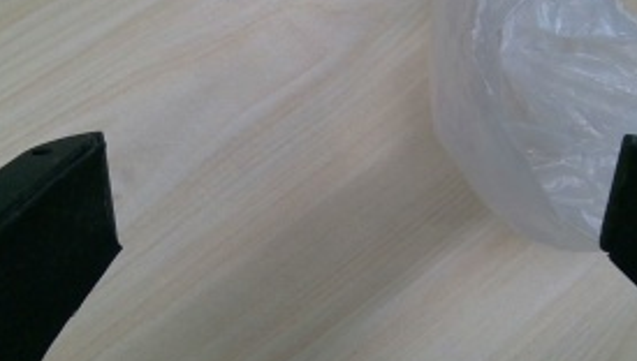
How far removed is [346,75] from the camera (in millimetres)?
197

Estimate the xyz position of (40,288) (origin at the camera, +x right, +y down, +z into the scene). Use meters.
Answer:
(-0.040, 0.015, 0.072)

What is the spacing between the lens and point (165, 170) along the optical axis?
189 millimetres

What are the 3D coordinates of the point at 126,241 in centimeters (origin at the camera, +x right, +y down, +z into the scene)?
(-6.9, 2.2, 18.3)

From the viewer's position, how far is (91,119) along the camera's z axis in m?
0.192

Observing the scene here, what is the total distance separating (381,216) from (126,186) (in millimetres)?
95

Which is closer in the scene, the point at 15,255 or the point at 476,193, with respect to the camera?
the point at 15,255

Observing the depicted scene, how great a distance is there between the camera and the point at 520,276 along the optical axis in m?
0.183

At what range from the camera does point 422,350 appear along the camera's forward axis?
178mm

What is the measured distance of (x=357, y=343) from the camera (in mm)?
178

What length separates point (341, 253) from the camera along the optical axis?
0.603ft

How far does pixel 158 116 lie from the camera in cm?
19.2

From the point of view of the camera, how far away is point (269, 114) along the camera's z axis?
7.61 inches

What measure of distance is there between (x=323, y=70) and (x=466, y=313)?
0.105m

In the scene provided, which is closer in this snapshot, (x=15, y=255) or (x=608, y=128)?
(x=15, y=255)

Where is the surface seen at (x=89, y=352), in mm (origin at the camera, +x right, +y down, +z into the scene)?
(-79, 59, 176)

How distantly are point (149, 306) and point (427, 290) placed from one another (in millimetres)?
98

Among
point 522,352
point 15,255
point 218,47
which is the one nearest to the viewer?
point 15,255

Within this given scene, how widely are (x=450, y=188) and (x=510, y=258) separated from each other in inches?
1.29

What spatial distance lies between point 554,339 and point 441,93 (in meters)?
0.098

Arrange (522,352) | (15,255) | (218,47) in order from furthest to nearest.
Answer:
(218,47) > (522,352) > (15,255)
